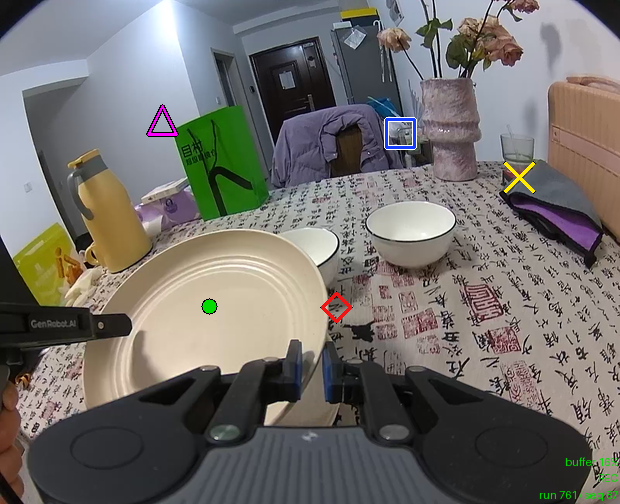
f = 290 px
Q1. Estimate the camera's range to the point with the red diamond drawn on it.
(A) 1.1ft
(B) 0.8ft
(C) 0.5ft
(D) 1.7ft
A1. (A)

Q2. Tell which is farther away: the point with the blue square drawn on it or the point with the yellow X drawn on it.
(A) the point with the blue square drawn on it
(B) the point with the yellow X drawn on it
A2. (A)

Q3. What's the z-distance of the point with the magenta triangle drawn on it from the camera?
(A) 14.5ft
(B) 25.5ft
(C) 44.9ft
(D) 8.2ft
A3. (D)

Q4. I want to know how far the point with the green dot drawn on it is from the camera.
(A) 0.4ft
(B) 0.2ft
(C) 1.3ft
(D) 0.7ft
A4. (D)

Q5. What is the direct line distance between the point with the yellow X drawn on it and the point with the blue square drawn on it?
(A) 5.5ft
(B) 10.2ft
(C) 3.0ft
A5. (A)

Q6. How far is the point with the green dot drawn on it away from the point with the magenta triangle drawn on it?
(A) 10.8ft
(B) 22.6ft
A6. (A)

